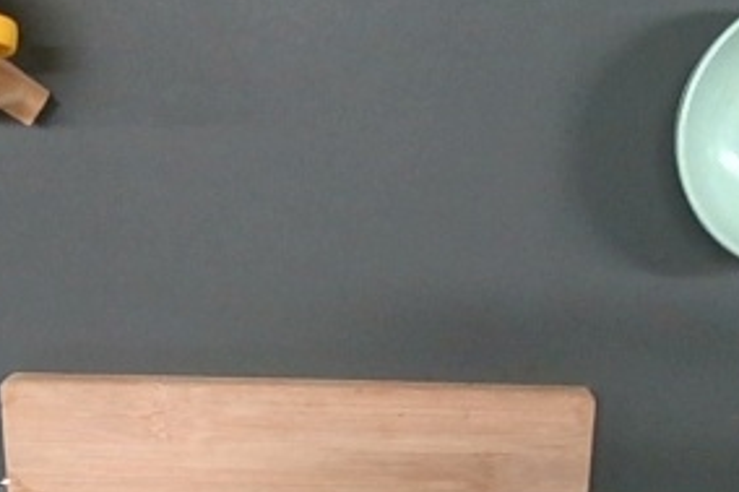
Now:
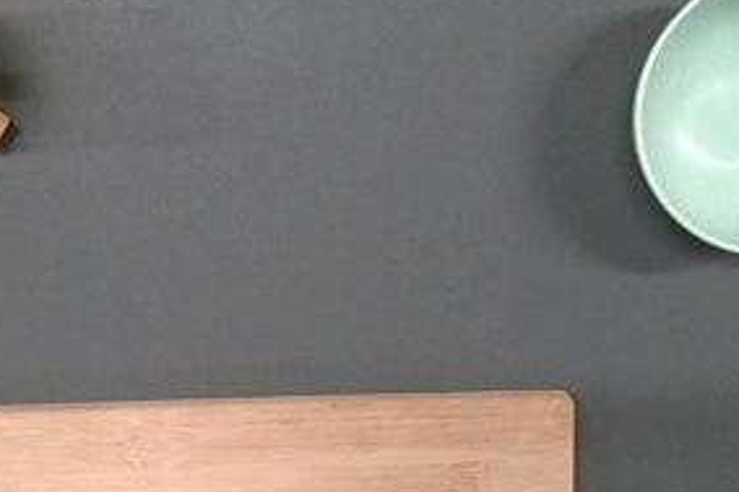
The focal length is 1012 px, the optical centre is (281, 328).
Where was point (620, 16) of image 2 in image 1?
[670, 18]
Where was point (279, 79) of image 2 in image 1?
[321, 65]
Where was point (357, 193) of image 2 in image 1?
[393, 184]
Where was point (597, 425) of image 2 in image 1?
[615, 421]
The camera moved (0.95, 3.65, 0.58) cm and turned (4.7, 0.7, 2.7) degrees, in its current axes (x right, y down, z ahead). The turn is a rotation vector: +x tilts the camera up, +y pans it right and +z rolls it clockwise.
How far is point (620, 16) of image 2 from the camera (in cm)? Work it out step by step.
Match in image 1: (670, 18)
Lens distortion: small
Corrected for the turn = (670, 18) rotated by (-4.7, -0.7, -2.7) degrees = (635, 91)
Parallax in y = 91 - 16 = 75 px
Pixels from centre = 91 - 328 = -237 px
Depth = (focal length × move down - pixels from centre × move ahead) / parallax = (1012 × 3.65 - (-237) × 0.58) / 75 = (3693.8 - (-137.46)) / 75 = 3831.26 / 75 = 51.1 cm
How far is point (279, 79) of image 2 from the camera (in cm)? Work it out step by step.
Match in image 1: (321, 65)
Lens distortion: small
Corrected for the turn = (321, 65) rotated by (-4.7, -0.7, -2.7) degrees = (298, 151)
Parallax in y = 151 - 79 = 72 px
Pixels from centre = 151 - 328 = -177 px
Depth = (focal length × move down - pixels from centre × move ahead) / parallax = (1012 × 3.65 - (-177) × 0.58) / 72 = (3693.8 - (-102.66)) / 72 = 3796.46 / 72 = 52.7 cm
